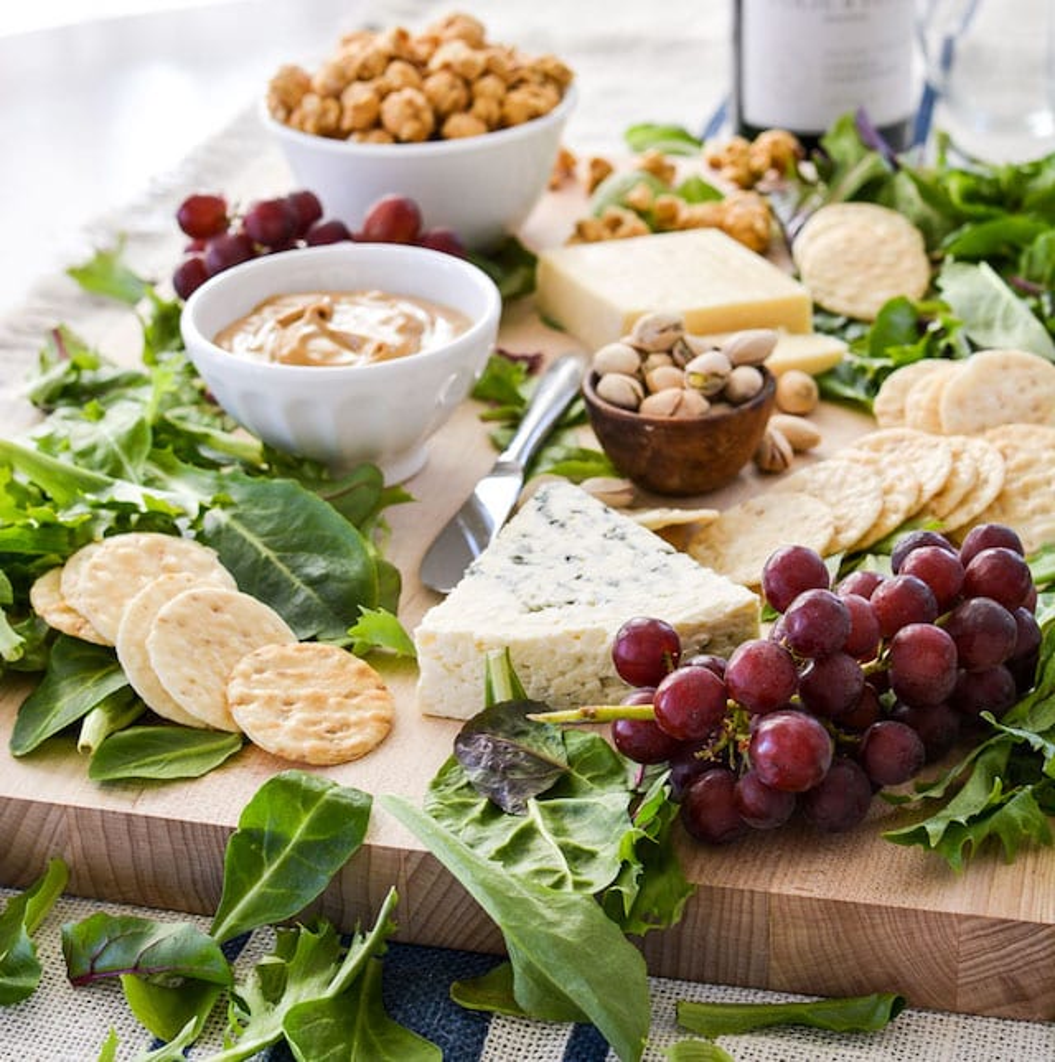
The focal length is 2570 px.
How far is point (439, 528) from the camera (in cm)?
92.7
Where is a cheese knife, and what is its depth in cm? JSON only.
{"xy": [501, 479], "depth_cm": 92.8}
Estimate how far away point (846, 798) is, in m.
0.739
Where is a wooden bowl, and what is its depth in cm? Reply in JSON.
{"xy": [679, 442], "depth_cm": 90.3}
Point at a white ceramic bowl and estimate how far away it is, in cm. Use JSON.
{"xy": [346, 391], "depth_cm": 90.8}
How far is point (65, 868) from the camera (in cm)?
78.3
